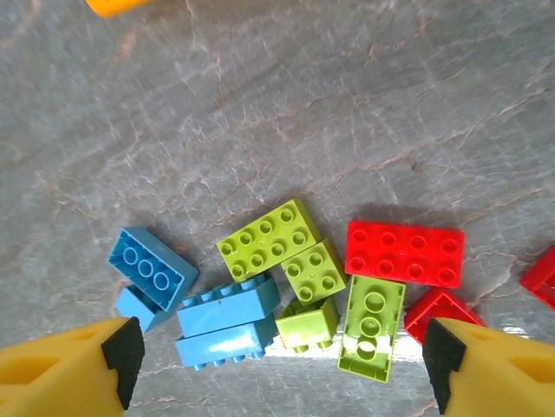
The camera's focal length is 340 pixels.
- To grab the lime bricks at 268,239 from the side while staying clear of the long red brick at 405,252, approach from its right or left side, camera's view?
- left
- If x runs from the photo's left edge rightward, is the blue bricks at 225,318's x minus the long red brick at 405,252's x positive?
- no
- In a NumPy image array indexed as img[row, col] with row 0 at the top, is the row index of the long red brick at 405,252 larger than that of the blue bricks at 225,318?
- no
- With scissors working down from the picture's top, which of the long red brick at 405,252 or the blue bricks at 225,318 do they reach first?
- the long red brick
